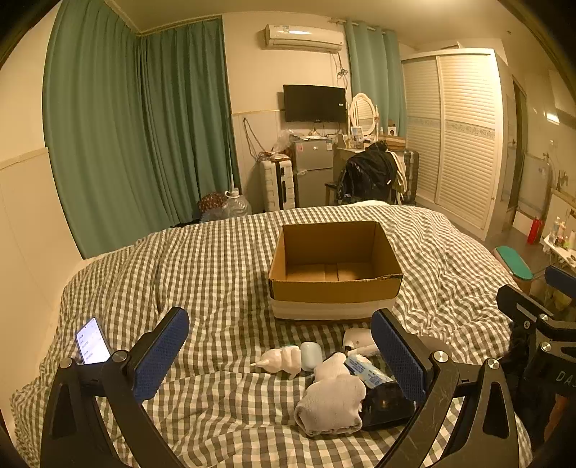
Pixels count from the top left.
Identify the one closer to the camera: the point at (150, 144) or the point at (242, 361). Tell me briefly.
The point at (242, 361).
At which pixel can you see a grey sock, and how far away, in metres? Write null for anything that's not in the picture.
(331, 403), 0.19 m
